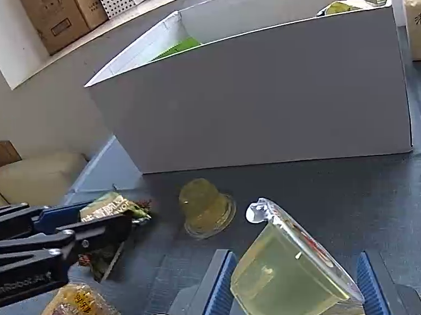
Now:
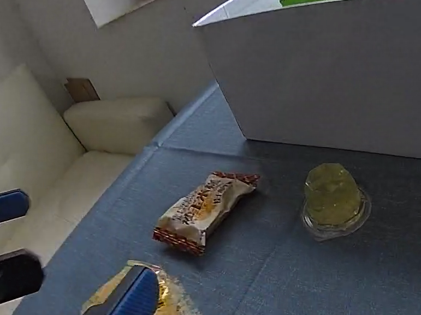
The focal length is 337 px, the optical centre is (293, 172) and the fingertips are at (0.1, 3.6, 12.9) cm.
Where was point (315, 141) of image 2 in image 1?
[196, 165]
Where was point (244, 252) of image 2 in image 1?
[145, 261]
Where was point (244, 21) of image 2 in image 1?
[126, 77]
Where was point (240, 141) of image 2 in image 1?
[137, 176]
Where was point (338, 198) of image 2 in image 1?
[207, 206]
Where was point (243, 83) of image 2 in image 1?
[133, 129]
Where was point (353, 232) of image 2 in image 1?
[224, 230]
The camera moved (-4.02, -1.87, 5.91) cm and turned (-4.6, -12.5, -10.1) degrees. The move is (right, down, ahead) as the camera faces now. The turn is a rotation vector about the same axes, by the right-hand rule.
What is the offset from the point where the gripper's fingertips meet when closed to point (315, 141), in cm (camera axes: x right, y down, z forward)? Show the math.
In image 1: (196, 165)
Lens distortion: too large to triangulate
Depth by eye ≈ 27.4 cm
Right of the camera = (x - centre x) × depth / focal length = (315 - 293) × 27.4 / 337 = 1.8 cm
Down from the camera = (y - centre y) × depth / focal length = (141 - 172) × 27.4 / 337 = -2.5 cm
From the fingertips = (right, down, depth) - fingertips = (1.8, -2.5, 27.4) - (0.1, 3.6, 12.9) = (1.7, -6.1, 14.5) cm
Between the fingers? no
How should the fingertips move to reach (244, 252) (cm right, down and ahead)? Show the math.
In image 1: (145, 261)
Lens distortion: too large to triangulate
Depth by eye ≈ 22.0 cm
Right of the camera = (x - centre x) × depth / focal length = (244 - 293) × 22.0 / 337 = -3.2 cm
Down from the camera = (y - centre y) × depth / focal length = (252 - 172) × 22.0 / 337 = 5.2 cm
From the fingertips = (right, down, depth) - fingertips = (-3.2, 5.2, 22.0) - (0.1, 3.6, 12.9) = (-3.3, 1.6, 9.1) cm
Between the fingers? no
